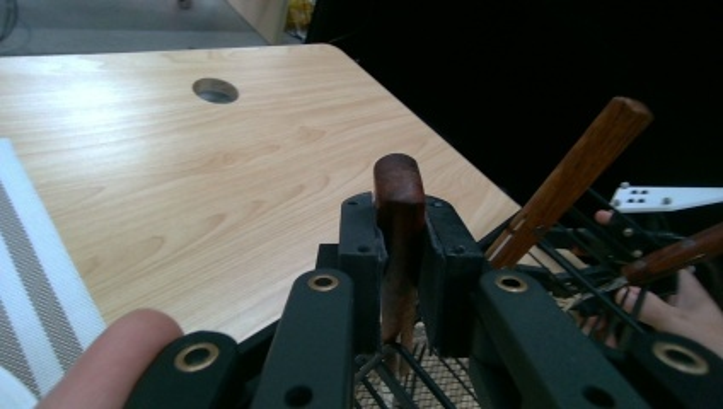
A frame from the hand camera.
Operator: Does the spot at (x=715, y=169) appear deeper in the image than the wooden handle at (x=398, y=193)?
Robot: yes
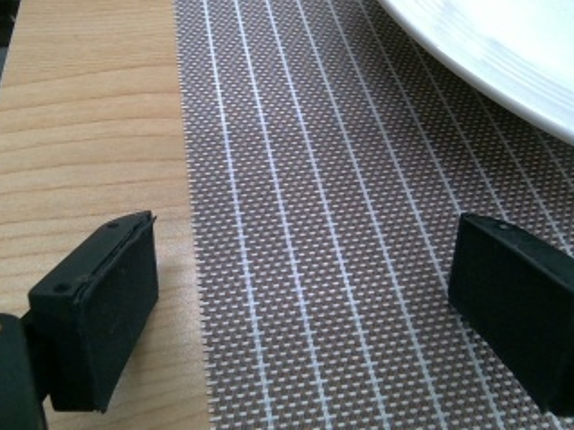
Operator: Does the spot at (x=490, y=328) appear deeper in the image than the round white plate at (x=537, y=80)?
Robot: no
